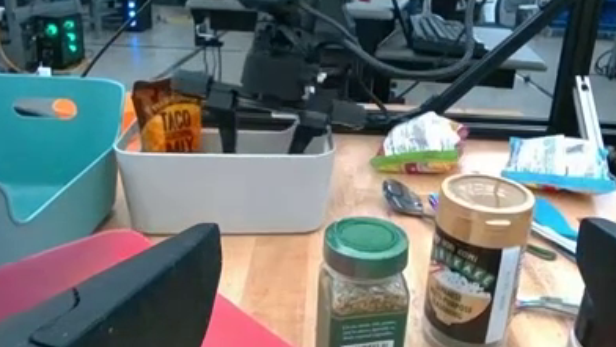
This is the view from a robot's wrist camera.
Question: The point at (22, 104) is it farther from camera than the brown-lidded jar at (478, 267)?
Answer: yes

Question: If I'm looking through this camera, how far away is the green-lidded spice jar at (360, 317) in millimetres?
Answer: 258 millimetres

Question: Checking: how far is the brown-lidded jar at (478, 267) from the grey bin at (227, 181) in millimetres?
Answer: 229 millimetres

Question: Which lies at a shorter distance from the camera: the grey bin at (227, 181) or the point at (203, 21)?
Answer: the grey bin at (227, 181)

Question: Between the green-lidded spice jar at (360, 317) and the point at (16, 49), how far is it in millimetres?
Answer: 4934 millimetres

